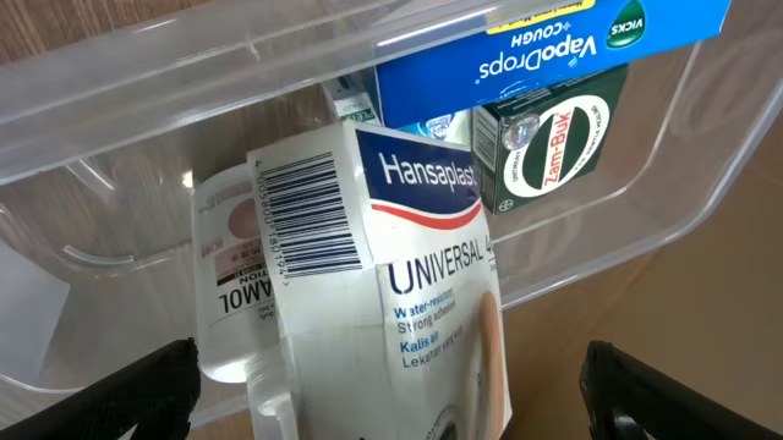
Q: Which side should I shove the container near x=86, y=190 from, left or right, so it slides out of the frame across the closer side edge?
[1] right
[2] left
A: [1]
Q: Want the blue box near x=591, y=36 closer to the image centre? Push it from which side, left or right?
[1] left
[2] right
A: [2]
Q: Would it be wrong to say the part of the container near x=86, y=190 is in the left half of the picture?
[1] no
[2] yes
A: [1]
